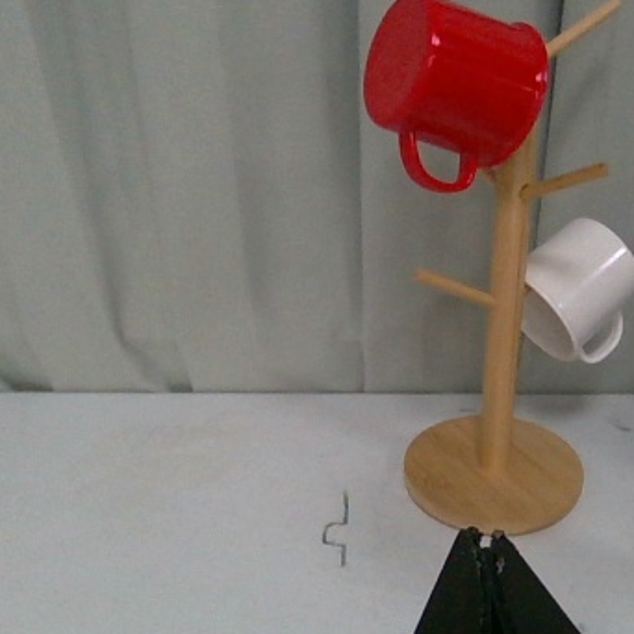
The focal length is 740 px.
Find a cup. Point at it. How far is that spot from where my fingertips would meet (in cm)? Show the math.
Where the fingertips would meet: pixel (464, 535), depth ~ 10.2 cm
Cup: pixel (583, 275), depth ~ 45.5 cm
Ahead = object depth - fingertip depth = 45.5 - 10.2 = 35.3 cm
Right of the fingertips ~ 10.4 cm
Down from the fingertips ~ -8.6 cm
Straight-line distance = sqrt(ahead**2 + right**2 + down**2) = sqrt(35.3**2 + 10.4**2 + (-8.6)**2) = 37.8 cm
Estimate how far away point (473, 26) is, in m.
0.35
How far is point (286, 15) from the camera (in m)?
0.45
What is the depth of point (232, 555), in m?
0.47
